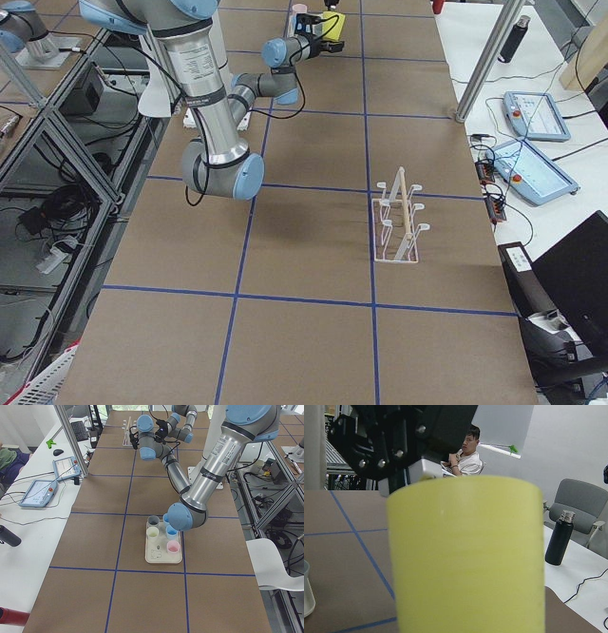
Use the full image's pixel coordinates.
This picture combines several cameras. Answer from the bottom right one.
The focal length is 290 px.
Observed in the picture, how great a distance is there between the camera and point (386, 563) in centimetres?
77.6

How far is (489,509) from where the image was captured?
130 millimetres

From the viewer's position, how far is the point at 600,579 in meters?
1.149

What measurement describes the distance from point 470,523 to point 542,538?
0.046 metres

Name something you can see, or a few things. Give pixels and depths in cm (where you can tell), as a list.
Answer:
- cup (469, 566): 12.7 cm
- person (469, 453)

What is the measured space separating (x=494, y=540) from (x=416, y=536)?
0.117 ft

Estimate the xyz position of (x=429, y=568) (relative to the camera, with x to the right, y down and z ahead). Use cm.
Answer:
(-1.2, 2.2, 12.9)

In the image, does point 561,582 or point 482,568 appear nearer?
point 482,568

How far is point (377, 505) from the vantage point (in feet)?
3.801

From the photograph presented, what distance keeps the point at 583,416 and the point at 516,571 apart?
2988 mm

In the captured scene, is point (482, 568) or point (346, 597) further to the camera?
point (346, 597)

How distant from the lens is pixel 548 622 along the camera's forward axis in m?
0.666

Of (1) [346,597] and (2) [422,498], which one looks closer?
(2) [422,498]

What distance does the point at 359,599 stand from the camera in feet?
2.046

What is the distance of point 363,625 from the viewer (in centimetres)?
55.9

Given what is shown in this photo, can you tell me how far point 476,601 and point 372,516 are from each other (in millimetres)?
969

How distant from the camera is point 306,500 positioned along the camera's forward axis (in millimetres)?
1066

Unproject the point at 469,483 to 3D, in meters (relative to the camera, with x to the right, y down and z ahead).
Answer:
(0.006, -0.016, 0.129)
